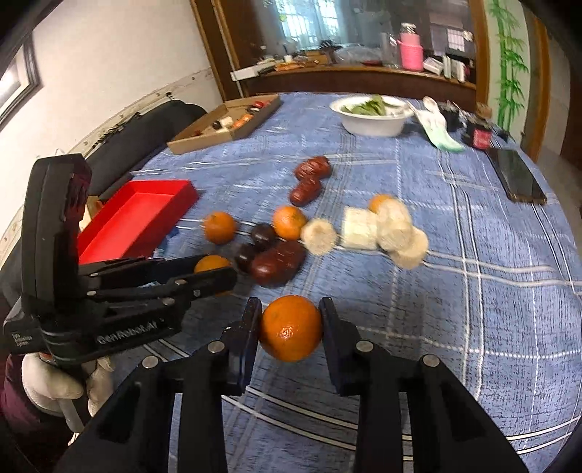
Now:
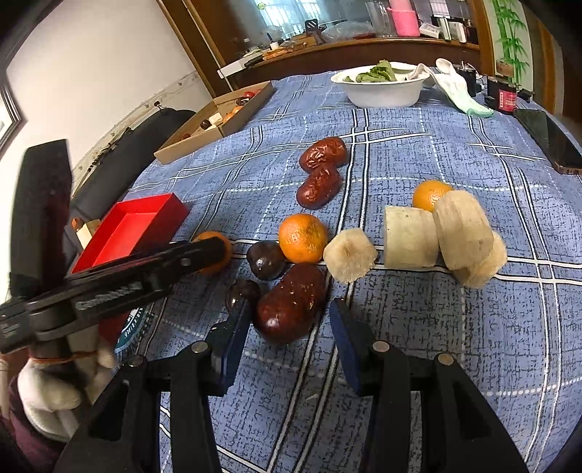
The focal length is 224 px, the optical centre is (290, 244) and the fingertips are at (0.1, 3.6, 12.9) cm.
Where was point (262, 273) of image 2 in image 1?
[259, 243]
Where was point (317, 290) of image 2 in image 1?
[296, 256]
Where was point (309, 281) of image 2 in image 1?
[290, 248]
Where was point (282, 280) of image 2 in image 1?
[272, 246]
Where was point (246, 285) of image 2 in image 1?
[246, 249]
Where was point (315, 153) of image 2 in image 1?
[306, 166]
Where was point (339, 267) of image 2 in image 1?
[311, 241]
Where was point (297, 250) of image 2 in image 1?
[284, 228]
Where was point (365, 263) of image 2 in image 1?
[329, 242]
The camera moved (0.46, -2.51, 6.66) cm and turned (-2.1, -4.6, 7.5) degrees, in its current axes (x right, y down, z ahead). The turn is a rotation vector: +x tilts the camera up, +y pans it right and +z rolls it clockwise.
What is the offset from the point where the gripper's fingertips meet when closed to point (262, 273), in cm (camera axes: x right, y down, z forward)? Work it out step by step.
Same point in image 1: (259, 243)
Lens distortion: small
Without the rotation = (259, 243) rotated by (2.1, 4.6, -7.5) degrees = (277, 238)
Shift in y = 238 − 273 = -35 px
Pixels from centre = 238 − 244 = -6 px
Depth = (focal length × move down − pixels from centre × move ahead) / shift = (224 × (-2.51) − (-6) × 6.66) / (-35) = (-562.24 − (-39.96)) / (-35) = -522.28 / (-35) = 14.9 cm
Right of the camera = (x − centre x) × depth / focal length = (262 − 290) × 14.9 / 224 = -1.9 cm
Down from the camera = (y − centre y) × depth / focal length = (273 − 244) × 14.9 / 224 = 1.9 cm
Offset = (right, down, depth) − fingertips = (-1.9, 1.9, 14.9) − (0.1, 3.6, 12.9) = (-2.0, -1.7, 2.0) cm
Between the fingers? no
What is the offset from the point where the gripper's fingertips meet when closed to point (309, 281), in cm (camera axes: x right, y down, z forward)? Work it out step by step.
Same point in image 1: (290, 248)
Lens distortion: small
Without the rotation = (290, 248) rotated by (2.1, 4.6, -7.5) degrees = (308, 239)
Shift in y = 239 − 281 = -42 px
Pixels from centre = 239 − 244 = -5 px
Depth = (focal length × move down − pixels from centre × move ahead) / shift = (224 × (-2.51) − (-5) × 6.66) / (-42) = (-562.24 − (-33.3)) / (-42) = -528.94 / (-42) = 12.6 cm
Right of the camera = (x − centre x) × depth / focal length = (309 − 290) × 12.6 / 224 = 1.1 cm
Down from the camera = (y − centre y) × depth / focal length = (281 − 244) × 12.6 / 224 = 2.1 cm
Offset = (right, down, depth) − fingertips = (1.1, 2.1, 12.6) − (0.1, 3.6, 12.9) = (1.0, -1.5, -0.3) cm
Between the fingers? maybe
